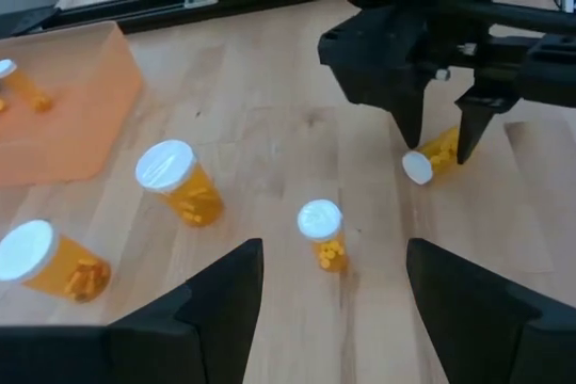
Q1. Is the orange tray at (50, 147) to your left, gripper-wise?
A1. Yes.

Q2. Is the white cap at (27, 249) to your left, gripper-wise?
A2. Yes.

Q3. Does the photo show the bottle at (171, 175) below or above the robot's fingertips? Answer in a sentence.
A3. The bottle at (171, 175) appears above the robot's fingertips in the photo.

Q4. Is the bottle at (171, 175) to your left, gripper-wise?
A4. Yes.

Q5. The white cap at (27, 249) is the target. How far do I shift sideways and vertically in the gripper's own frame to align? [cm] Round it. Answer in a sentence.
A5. It's 20 centimeters to the left and 6 centimeters down in the gripper's frame.

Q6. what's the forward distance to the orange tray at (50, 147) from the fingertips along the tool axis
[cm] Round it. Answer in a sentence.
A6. Counting only the direction the gripper points, the orange tray at (50, 147) is ahead of the jaw tips by 21 centimeters.

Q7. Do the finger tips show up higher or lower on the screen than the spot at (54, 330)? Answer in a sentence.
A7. The finger tips are higher in the image.

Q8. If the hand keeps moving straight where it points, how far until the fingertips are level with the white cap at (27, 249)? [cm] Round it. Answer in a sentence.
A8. Projected onto the approach axis, the distance from the fingertips to the white cap at (27, 249) comes to 11 centimeters.

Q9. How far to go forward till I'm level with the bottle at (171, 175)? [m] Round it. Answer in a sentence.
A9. Projected onto the approach axis, the distance from the fingertips to the bottle at (171, 175) comes to 0.14 meters.

